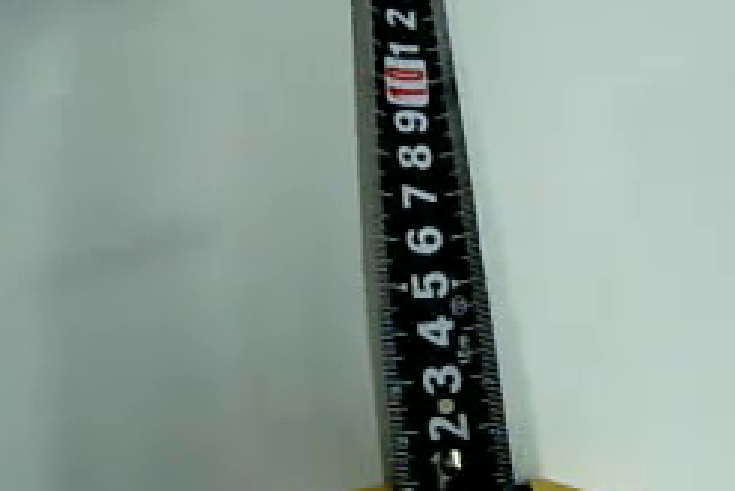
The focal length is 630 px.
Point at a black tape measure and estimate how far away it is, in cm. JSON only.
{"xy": [450, 474], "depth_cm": 10.5}
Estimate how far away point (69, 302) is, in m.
0.140
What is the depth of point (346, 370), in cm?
13.3
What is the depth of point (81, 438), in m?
0.127
